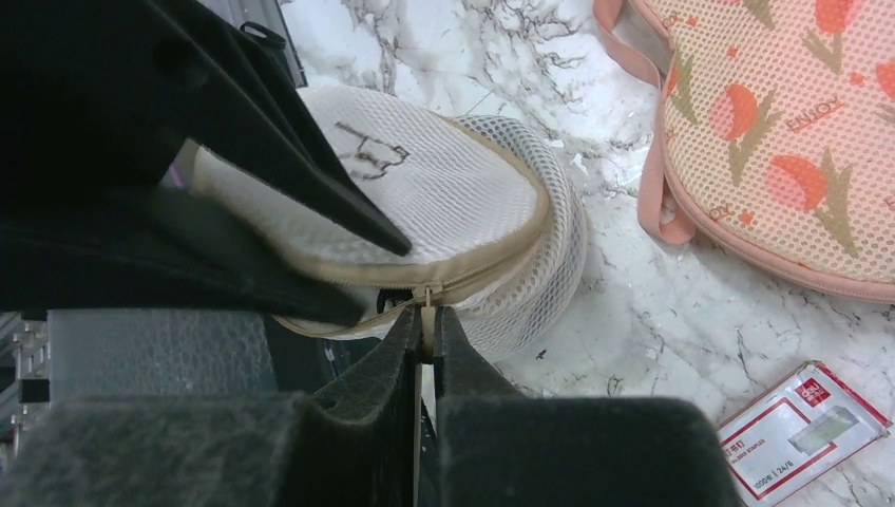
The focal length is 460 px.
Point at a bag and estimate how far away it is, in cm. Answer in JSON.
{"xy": [461, 176], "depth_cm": 17.3}
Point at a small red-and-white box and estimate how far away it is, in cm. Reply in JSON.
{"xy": [810, 423], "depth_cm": 21.0}
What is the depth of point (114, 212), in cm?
10.3
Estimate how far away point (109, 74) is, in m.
0.077
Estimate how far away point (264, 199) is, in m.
0.141
